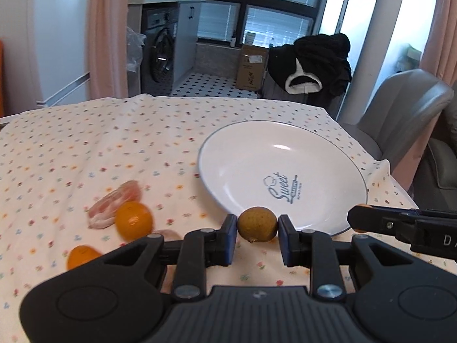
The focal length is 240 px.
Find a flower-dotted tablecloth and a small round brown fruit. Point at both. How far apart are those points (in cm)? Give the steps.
Flower-dotted tablecloth: pixel (82, 140), depth ≈ 29.6 cm
Small round brown fruit: pixel (257, 224), depth ≈ 14.1 cm
Difference in the image plane ≈ 27.5 cm
Depth difference = 29.6 − 14.1 = 15.5 cm
Distance = √(difference in the image plane² + depth difference²) = √(27.5² + 15.5²) = 31.6 cm
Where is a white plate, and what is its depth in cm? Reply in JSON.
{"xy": [228, 154], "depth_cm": 30.8}
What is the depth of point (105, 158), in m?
0.277
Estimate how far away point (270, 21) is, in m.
2.372
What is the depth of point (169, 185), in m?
0.271
